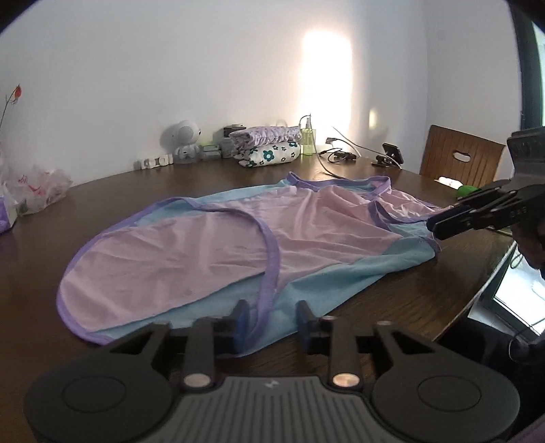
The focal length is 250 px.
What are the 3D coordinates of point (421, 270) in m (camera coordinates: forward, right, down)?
(0.220, 0.149, 0.025)

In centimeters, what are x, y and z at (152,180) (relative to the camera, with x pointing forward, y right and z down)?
(53.6, -28.4, -15.5)

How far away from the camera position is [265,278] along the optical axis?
0.200 metres

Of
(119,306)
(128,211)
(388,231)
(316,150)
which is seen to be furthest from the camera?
(316,150)

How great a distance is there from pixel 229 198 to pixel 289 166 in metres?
0.295

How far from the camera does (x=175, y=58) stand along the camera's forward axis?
574 millimetres

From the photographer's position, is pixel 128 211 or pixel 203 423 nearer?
pixel 203 423

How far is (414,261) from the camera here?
0.225m

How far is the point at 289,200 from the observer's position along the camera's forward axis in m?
0.358

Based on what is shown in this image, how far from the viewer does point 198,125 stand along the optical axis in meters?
0.721

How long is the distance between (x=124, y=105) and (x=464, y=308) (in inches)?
34.57

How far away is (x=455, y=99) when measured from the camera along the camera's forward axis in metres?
0.916

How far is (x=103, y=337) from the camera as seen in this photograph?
0.139 m

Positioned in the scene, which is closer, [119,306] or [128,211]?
[119,306]

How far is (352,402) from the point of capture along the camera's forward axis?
0.048m

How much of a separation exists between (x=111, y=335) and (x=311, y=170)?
53.7 centimetres

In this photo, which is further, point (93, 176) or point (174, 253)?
point (93, 176)

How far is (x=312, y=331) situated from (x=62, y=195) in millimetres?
696

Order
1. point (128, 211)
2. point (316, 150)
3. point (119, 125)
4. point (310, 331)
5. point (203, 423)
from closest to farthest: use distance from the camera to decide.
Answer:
point (203, 423) < point (310, 331) < point (128, 211) < point (119, 125) < point (316, 150)

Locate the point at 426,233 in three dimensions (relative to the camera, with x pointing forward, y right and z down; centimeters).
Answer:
(27.6, 19.5, -1.5)

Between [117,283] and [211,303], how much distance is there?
0.093m

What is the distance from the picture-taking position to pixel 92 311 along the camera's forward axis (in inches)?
6.29

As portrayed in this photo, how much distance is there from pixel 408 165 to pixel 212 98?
1107mm
